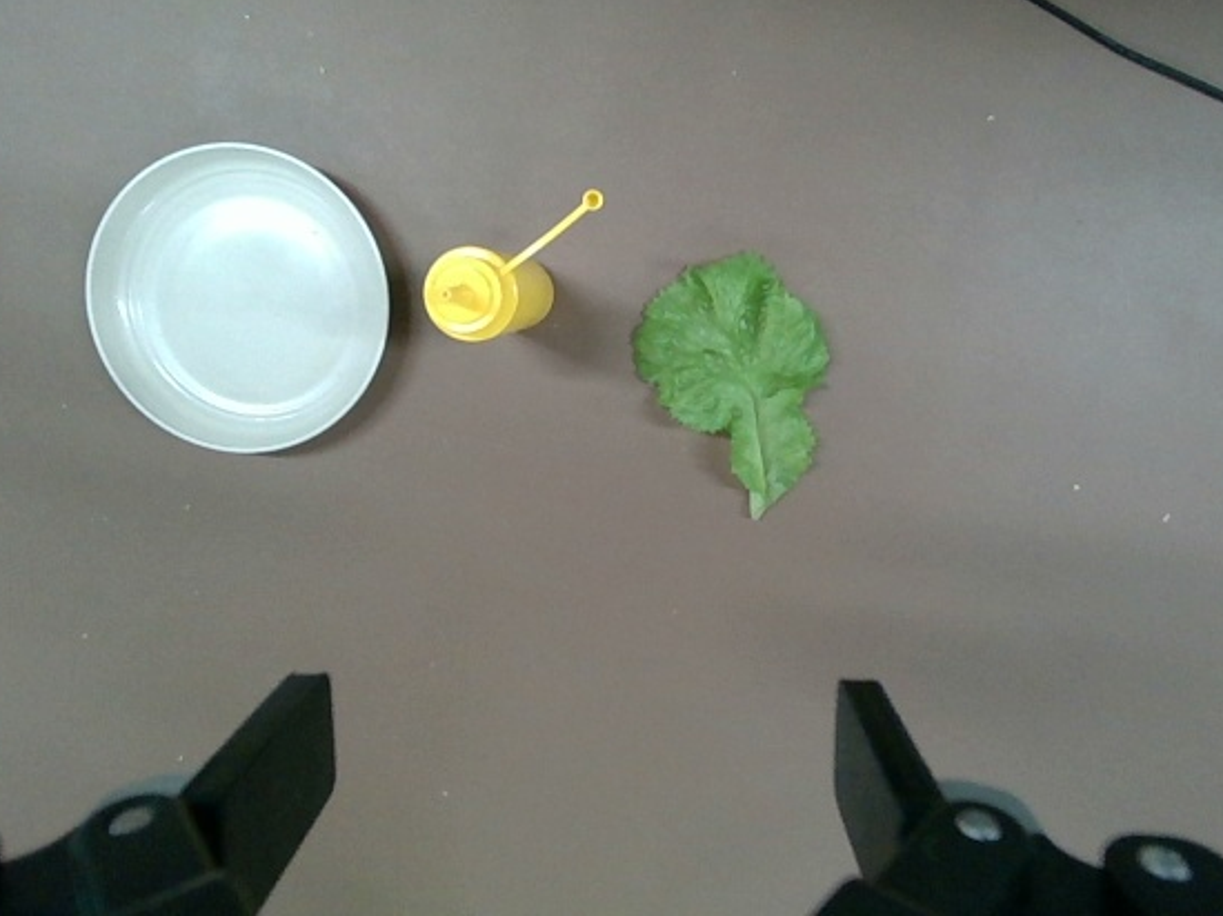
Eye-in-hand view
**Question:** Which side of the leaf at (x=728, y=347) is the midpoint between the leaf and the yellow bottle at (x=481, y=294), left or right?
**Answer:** left

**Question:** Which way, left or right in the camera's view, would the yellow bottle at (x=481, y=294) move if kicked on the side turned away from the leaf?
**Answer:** right

